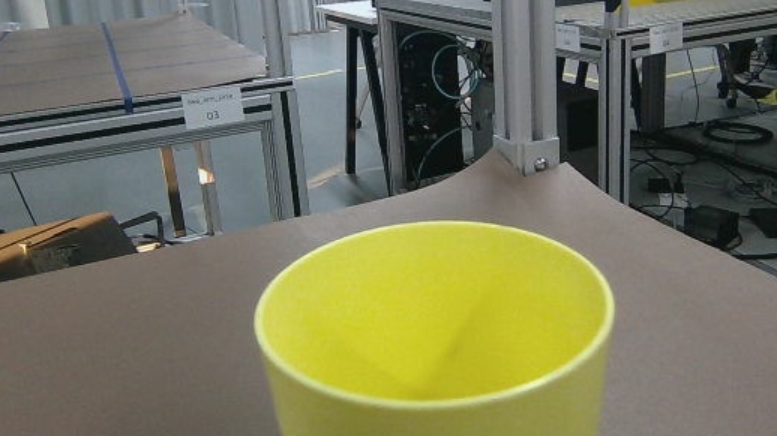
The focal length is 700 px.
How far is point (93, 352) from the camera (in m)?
0.316
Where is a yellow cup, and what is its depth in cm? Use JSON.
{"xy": [435, 357], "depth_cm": 19.9}
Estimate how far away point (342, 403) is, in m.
0.125
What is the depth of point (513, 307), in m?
0.191
